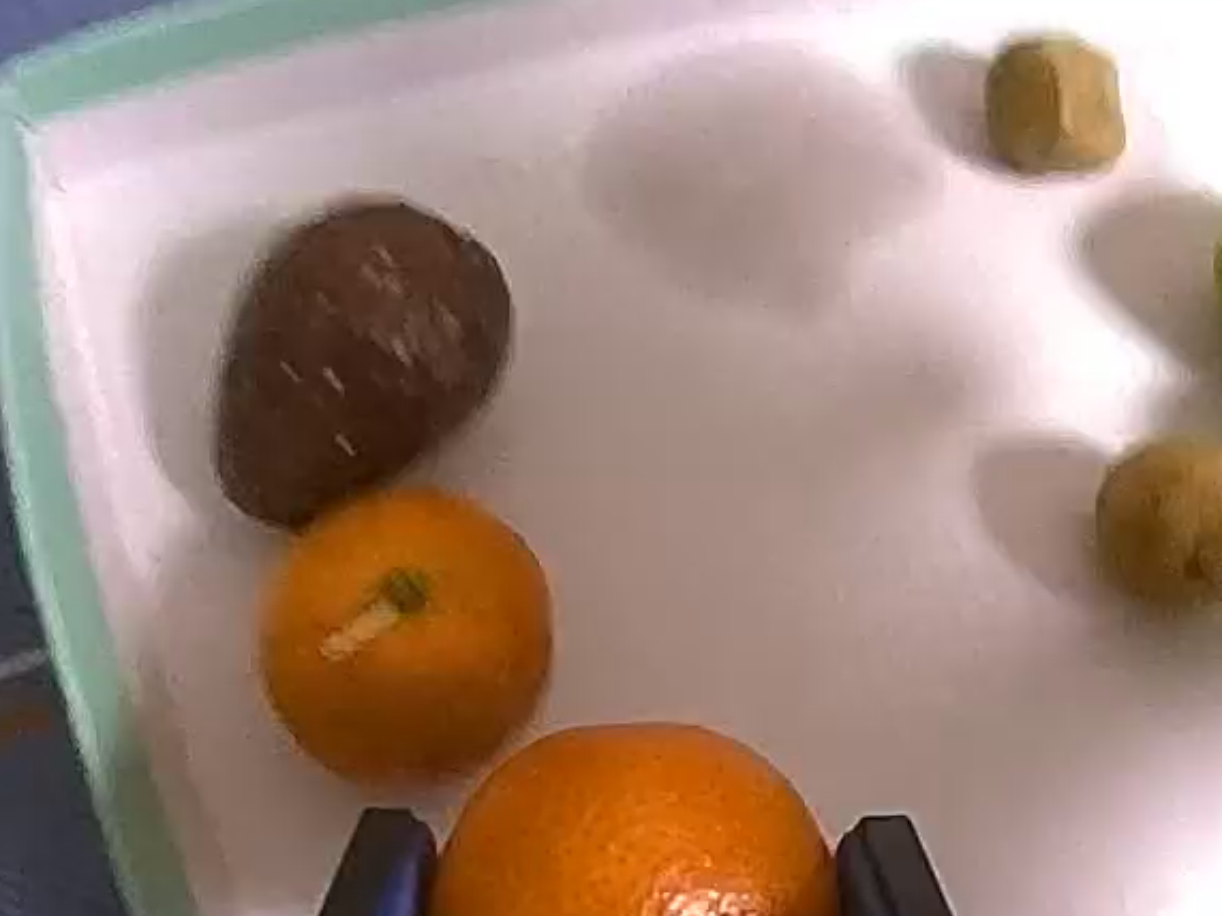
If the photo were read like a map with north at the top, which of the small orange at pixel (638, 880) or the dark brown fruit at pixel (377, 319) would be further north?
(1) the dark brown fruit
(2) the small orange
(1) the dark brown fruit
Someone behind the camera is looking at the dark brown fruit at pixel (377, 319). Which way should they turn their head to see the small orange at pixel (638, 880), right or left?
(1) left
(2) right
(2) right
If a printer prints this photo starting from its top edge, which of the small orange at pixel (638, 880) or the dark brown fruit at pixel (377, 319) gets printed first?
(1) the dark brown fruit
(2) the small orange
(1) the dark brown fruit
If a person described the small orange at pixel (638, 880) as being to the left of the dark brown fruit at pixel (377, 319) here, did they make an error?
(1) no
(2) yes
(2) yes
